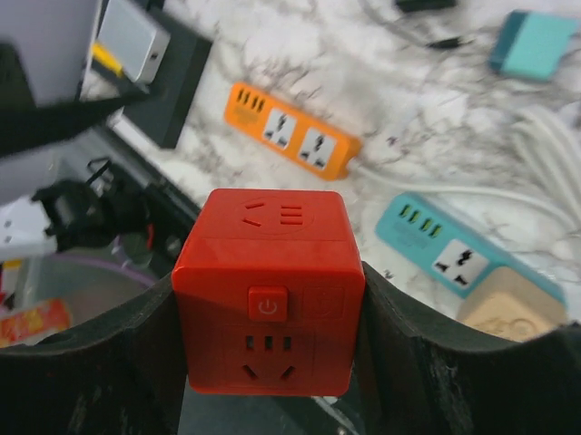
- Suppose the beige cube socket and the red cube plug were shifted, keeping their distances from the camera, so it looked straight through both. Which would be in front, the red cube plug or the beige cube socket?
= the red cube plug
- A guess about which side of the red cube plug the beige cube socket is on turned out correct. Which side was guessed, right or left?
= right
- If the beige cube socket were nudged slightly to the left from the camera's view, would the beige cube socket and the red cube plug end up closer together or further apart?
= closer together
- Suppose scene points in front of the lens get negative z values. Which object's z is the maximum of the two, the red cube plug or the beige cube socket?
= the red cube plug
